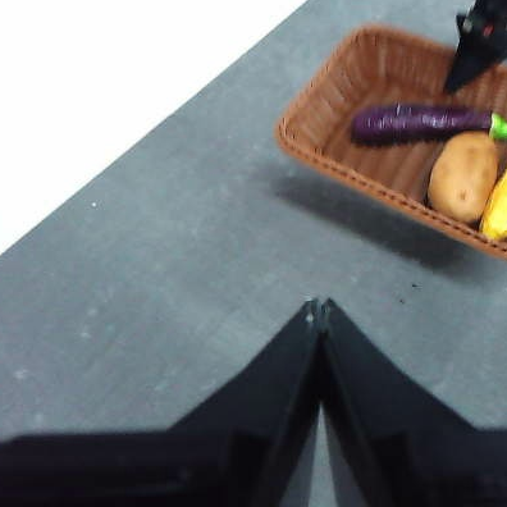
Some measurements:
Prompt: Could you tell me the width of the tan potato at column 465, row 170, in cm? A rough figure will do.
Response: 6 cm

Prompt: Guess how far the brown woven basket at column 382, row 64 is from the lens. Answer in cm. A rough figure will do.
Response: 72 cm

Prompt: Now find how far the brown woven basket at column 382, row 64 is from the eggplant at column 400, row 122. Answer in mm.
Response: 99 mm

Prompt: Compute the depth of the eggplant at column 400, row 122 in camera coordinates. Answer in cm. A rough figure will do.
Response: 67 cm

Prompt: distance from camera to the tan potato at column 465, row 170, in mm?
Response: 589 mm

